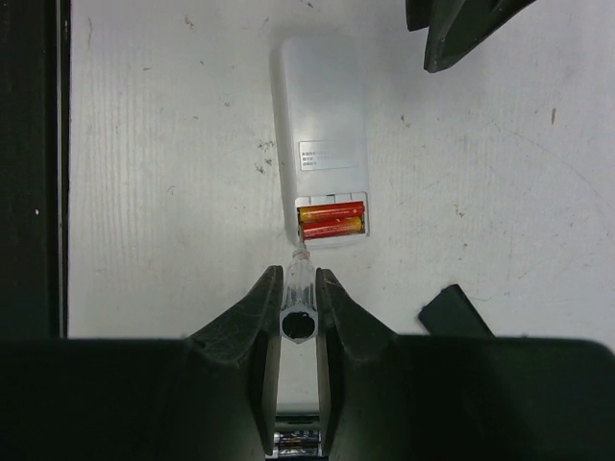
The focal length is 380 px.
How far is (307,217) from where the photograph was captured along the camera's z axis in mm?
242

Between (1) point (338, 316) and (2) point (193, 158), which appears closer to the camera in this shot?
(1) point (338, 316)

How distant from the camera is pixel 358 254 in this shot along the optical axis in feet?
0.879

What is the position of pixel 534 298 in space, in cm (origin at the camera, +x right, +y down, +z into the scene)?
(18.7, 5.6, 30.6)

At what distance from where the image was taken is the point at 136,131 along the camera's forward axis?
0.754ft

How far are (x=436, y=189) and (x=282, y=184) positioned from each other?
115 mm

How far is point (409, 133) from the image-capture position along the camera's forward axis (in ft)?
0.887

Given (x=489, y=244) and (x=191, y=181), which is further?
(x=489, y=244)

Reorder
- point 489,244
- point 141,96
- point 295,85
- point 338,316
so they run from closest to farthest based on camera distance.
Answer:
point 338,316, point 141,96, point 295,85, point 489,244

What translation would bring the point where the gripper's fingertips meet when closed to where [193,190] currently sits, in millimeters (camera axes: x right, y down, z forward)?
(-68, -43, 91)

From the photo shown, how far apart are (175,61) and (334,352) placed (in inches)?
8.72

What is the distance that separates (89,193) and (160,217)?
0.043m

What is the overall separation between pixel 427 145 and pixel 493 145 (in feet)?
0.186

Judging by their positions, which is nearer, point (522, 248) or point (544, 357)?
point (544, 357)

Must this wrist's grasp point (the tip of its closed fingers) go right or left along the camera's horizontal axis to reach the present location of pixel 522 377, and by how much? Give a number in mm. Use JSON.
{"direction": "right", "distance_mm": 21}

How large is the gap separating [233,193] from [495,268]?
0.209 meters

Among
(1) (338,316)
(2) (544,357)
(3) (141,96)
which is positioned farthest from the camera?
(3) (141,96)

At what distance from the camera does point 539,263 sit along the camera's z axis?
11.98 inches

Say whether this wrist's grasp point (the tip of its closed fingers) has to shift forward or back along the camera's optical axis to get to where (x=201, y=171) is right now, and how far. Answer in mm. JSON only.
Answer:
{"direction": "forward", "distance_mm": 91}

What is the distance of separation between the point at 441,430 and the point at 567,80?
36.0 centimetres

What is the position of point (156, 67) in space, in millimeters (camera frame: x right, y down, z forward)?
(-91, -99, 230)

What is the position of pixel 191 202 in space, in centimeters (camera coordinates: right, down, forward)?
(-7.2, -1.7, 24.0)

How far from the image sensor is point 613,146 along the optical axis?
313mm

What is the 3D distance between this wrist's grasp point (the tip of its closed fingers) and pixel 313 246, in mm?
106

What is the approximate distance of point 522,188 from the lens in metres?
0.295

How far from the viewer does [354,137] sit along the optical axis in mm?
258

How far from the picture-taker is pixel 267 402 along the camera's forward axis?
0.079 m
